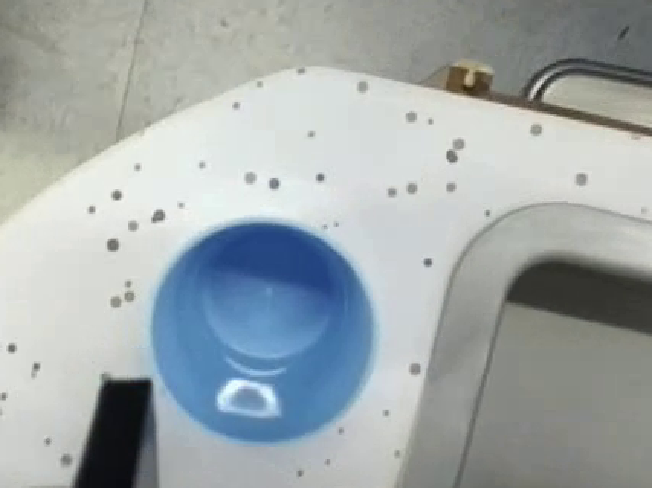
(1) will need to grip the blue cup seen at (264, 321), how wide is it
Solution: ~6 cm
(2) What's the depth of the blue cup seen at (264, 321) in this frame?
Solution: ~31 cm
